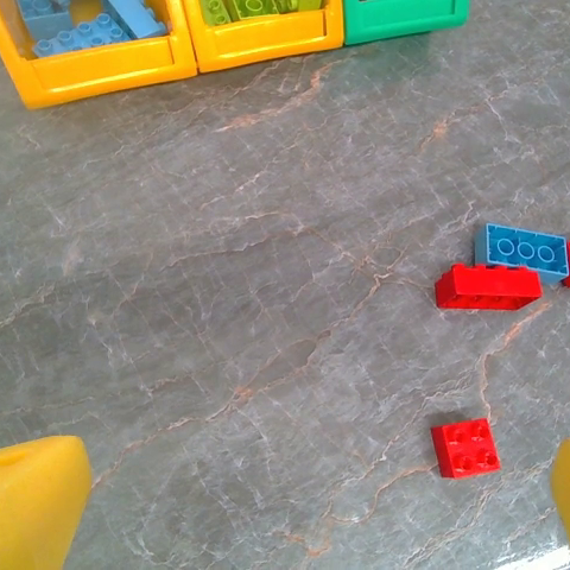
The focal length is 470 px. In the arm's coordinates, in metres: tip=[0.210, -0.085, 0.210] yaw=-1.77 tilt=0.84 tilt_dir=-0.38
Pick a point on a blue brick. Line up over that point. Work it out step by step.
Blue brick: pixel (43, 18)
Spot straight below the gripper: (257, 463)
Offset right in the picture ≈ -0.172 m
Offset up in the picture ≈ 0.307 m
Picture right, in the arm's axes = (cos(yaw), sin(yaw)) = (cos(-1.77), sin(-1.77)) = (-0.198, -0.980)
Picture up, in the arm's axes = (-sin(yaw), cos(yaw)) = (0.980, -0.198)
Move = offset right × picture right + offset up × picture up = -0.172 × (-0.198, -0.980) + 0.307 × (0.980, -0.198) = (0.335, 0.108) m
New position = tip + move = (0.210, -0.085) + (0.335, 0.108) = (0.545, 0.023) m
Distance to move = √(0.335² + 0.108²) = 0.352 m
Already lined up (within 0.02 m)? 0.352 ≥ 0.02, so no
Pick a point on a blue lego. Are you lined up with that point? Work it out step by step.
Blue lego: pixel (500, 244)
Spot straight below the gripper: (257, 463)
Offset right in the picture ≈ 0.171 m
Offset up in the picture ≈ 0.152 m
Picture right, in the arm's axes = (cos(yaw), sin(yaw)) = (cos(-1.77), sin(-1.77)) = (-0.198, -0.980)
Picture up, in the arm's axes = (-sin(yaw), cos(yaw)) = (0.980, -0.198)
Move = offset right × picture right + offset up × picture up = 0.171 × (-0.198, -0.980) + 0.152 × (0.980, -0.198) = (0.115, -0.198) m
New position = tip + move = (0.210, -0.085) + (0.115, -0.198) = (0.325, -0.283) m
Distance to move = √(0.115² + (-0.198)²) = 0.229 m
Lined up (within 0.02 m)? 0.229 ≥ 0.02, so no
